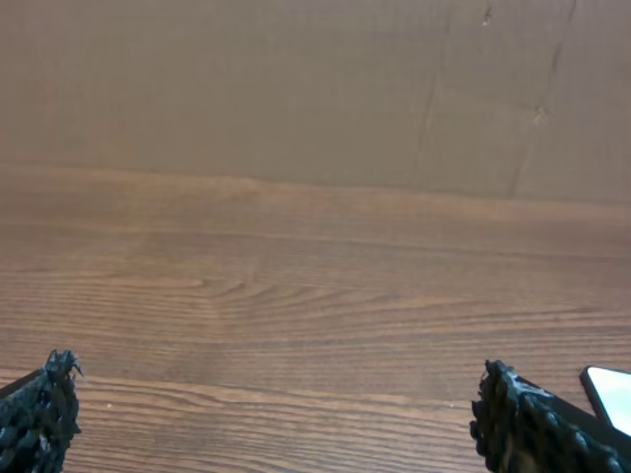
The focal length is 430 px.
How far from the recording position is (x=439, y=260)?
1.544 feet

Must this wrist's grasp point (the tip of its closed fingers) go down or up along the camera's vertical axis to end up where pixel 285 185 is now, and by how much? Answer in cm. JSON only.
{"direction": "up", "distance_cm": 10.6}

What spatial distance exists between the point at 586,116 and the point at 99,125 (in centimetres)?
66.5

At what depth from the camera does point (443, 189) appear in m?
0.638

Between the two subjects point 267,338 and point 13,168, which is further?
point 13,168

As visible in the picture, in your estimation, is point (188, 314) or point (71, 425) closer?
point (71, 425)

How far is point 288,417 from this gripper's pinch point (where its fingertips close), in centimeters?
20.5

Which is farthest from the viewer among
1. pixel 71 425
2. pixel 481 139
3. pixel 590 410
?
pixel 481 139

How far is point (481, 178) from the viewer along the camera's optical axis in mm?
631

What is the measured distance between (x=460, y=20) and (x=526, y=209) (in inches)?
10.38

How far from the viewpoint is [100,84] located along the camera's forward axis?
55.2 centimetres

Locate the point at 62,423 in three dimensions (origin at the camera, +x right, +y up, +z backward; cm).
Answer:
(-5.3, -4.0, -8.5)

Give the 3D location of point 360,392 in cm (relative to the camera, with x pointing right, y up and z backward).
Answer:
(3.2, -11.0, -30.5)

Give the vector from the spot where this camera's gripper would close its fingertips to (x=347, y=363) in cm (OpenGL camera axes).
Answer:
(3.2, -6.3, -23.4)

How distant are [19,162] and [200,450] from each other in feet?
1.845

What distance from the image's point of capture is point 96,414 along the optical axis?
265 millimetres

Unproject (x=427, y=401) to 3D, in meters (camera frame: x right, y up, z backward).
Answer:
(0.078, -0.116, -0.305)

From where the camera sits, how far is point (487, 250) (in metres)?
0.500

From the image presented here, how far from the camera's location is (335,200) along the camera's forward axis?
0.577m

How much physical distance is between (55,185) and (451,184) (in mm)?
551

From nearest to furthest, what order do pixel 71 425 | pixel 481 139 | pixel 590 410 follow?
pixel 71 425 < pixel 590 410 < pixel 481 139

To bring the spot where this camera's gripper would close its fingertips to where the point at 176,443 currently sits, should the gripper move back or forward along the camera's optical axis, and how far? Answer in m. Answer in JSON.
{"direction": "forward", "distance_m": 0.160}

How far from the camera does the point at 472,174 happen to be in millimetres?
628

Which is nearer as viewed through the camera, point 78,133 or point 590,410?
point 590,410

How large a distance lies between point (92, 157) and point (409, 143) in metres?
0.456

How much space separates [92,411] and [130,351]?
0.055 meters

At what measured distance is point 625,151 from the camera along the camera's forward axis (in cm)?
61.7
